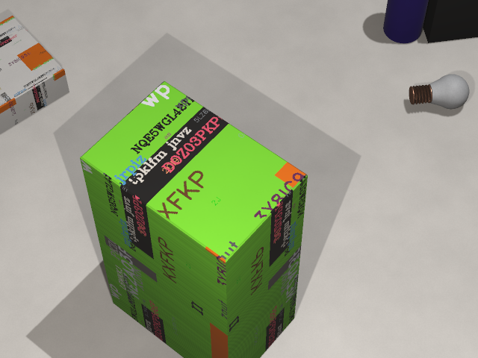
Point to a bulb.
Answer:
(441,92)

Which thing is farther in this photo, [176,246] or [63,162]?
[63,162]

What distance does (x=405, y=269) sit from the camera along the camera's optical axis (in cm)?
68.5

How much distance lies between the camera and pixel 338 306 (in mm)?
671

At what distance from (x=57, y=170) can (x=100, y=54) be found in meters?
0.108

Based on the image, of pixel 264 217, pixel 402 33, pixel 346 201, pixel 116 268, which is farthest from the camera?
pixel 402 33

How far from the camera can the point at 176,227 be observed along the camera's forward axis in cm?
51.1

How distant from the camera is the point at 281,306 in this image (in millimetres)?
626

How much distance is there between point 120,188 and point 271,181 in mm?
76

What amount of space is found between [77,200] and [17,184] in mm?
45

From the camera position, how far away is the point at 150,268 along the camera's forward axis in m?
0.578

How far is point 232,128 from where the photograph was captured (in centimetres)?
54.3

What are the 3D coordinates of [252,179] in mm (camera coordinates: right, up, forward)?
(7, 0, 525)

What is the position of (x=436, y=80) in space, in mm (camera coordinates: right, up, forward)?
(147, 74, 774)

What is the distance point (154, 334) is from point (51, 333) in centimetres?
6.6

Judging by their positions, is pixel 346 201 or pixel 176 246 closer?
pixel 176 246

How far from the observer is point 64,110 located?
2.492 feet

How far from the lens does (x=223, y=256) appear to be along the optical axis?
1.642 ft
